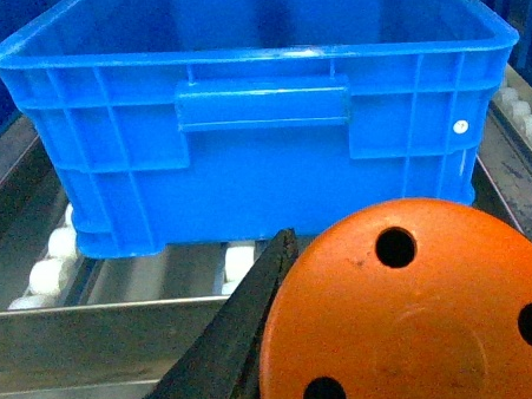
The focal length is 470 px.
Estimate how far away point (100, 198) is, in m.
0.32
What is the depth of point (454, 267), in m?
0.07
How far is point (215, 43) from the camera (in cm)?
68.6
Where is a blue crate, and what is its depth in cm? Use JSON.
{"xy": [235, 86], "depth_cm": 27.4}
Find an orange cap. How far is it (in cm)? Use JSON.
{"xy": [421, 319], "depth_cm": 6.3}
